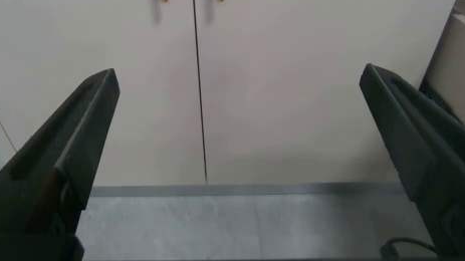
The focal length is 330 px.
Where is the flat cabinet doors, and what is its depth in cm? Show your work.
Location: (299, 27)
Edge pixels: (199, 45), (435, 45)
Size in the image = 435 − 199 = 236 px
Actual size ≈ 39.1 cm
Distance from the camera = focal length × actual size ÷ size in the image = 330 × 39.1 ÷ 236 = 54.7 cm
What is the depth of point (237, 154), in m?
0.683
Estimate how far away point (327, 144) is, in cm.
67.5
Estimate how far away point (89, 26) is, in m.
0.501
